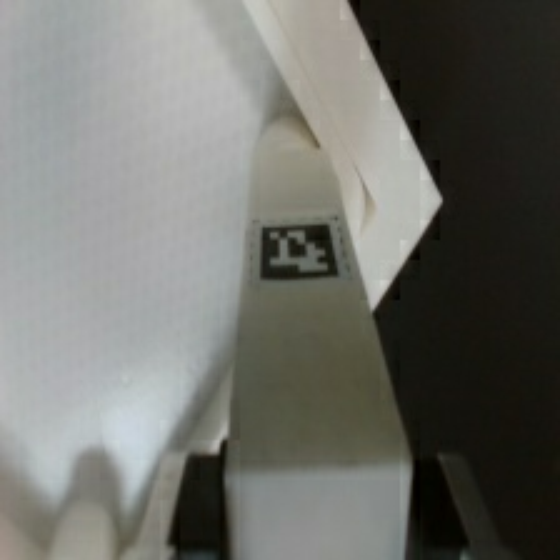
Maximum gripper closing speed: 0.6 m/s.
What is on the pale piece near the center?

It is a black-and-white square fiducial marker.

Could you tell me how far apart the surface at [156, 293] and the point at [113, 226] really are?

distance from the surface at [156, 293] to the point at [113, 226] is roughly 3 centimeters

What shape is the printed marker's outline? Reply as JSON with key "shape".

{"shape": "square"}

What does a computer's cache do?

It keeps frequently used data close at hand so it can be accessed faster.

Does the camera see the point at [113, 226] from a shorter distance than the surface at [183, 438]? (Y/N)

Y.

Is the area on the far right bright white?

No, it's dark.

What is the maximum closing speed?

The maximum gripper closing speed is 0.6 m/s.

